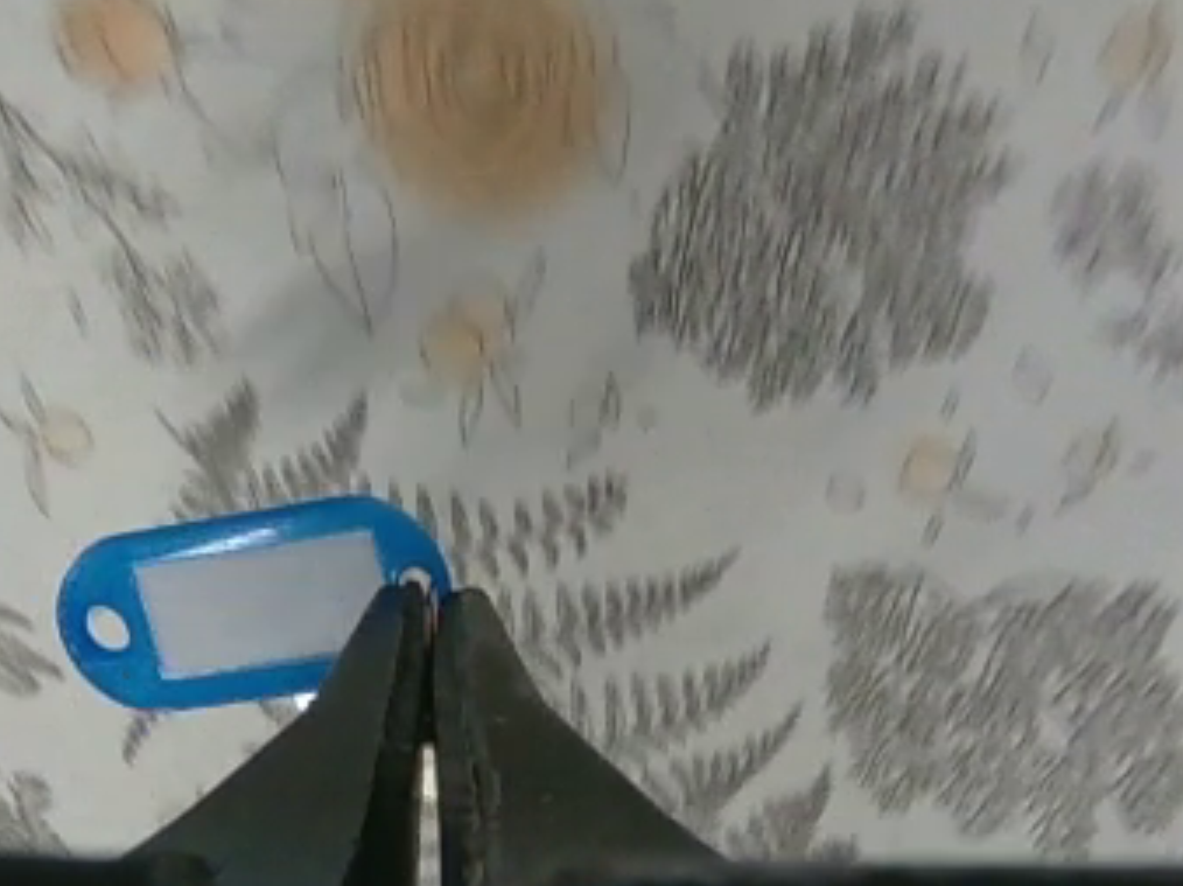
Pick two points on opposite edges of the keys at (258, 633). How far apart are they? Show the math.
Real size ~ 2.2 cm
Endpoints: (238, 516), (270, 699)
Size in the image = sqrt((270 - 238)**2 + (699 - 516)**2) = 186 px
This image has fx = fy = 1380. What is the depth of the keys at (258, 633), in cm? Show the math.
Depth = focal length * real size / size in the image = 1380 * 2.2 / 186 = 16.3 cm
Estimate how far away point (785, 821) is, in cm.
24.2
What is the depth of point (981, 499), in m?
0.227
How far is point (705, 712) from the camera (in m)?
0.238
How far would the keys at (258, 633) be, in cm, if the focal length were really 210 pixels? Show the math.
Depth = focal length * real size / size in the image = 210 * 2.2 / 186 = 2.5 cm
